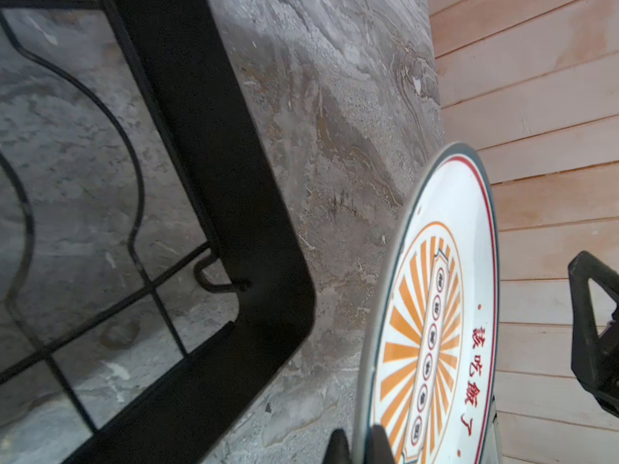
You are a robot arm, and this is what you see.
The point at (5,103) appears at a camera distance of 5.4 inches.
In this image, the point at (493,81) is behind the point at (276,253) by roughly 12.4 inches.
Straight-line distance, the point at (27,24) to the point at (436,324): 7.8 inches.
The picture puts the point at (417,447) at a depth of 5.5 inches.
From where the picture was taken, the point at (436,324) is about 6.3 inches away.
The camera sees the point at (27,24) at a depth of 5.7 inches.
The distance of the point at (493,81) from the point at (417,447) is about 18.7 inches.
